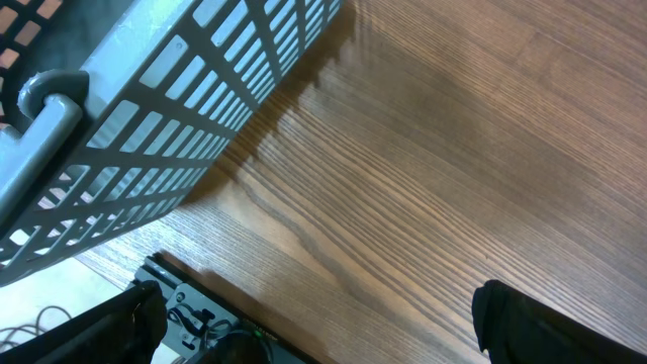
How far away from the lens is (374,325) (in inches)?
14.63

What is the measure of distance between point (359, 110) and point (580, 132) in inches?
10.00

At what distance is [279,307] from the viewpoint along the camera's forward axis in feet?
1.231

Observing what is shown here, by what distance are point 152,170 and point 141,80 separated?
0.089 metres

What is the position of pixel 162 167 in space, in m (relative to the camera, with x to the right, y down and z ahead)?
(-0.109, -0.010, 0.220)

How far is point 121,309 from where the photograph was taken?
0.252 feet

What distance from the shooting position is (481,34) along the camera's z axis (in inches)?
14.79

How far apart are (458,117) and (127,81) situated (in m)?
0.338

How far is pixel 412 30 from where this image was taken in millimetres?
377

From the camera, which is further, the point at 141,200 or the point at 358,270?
the point at 358,270

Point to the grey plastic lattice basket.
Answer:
(201, 91)

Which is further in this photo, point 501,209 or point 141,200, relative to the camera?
point 501,209

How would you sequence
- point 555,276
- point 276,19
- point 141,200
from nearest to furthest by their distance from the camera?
point 276,19 < point 141,200 < point 555,276

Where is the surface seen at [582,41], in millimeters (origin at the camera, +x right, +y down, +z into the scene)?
(297, -162, 373)

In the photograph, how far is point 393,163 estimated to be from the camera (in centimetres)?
37.5

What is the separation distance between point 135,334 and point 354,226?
0.303 m

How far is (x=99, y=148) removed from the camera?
0.147 metres

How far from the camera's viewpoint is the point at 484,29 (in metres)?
0.376
